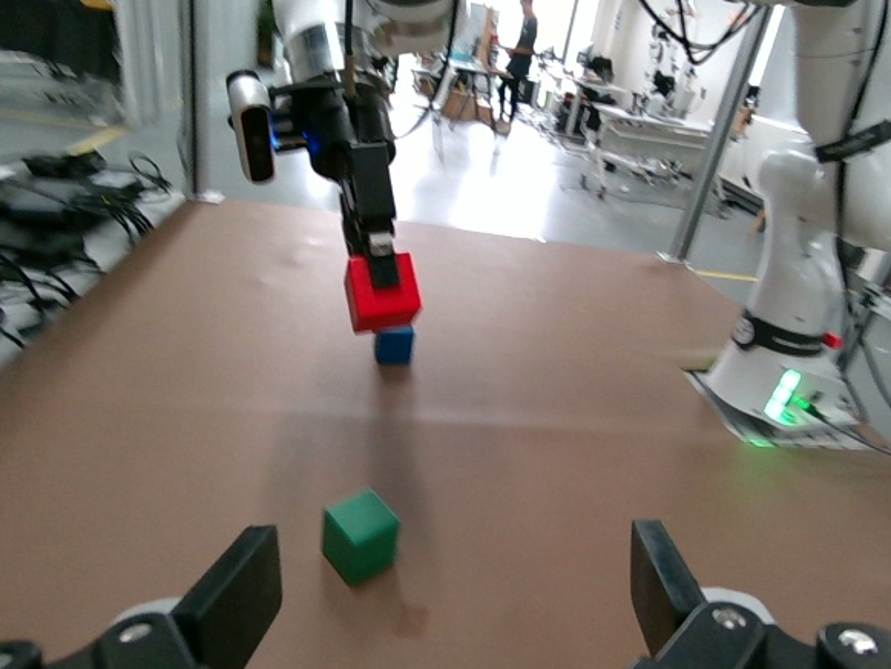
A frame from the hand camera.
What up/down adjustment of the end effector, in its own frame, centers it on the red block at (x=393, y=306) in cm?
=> 3.4 up
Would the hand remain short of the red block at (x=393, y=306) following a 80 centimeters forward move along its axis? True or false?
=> false
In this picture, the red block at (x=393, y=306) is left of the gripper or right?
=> left
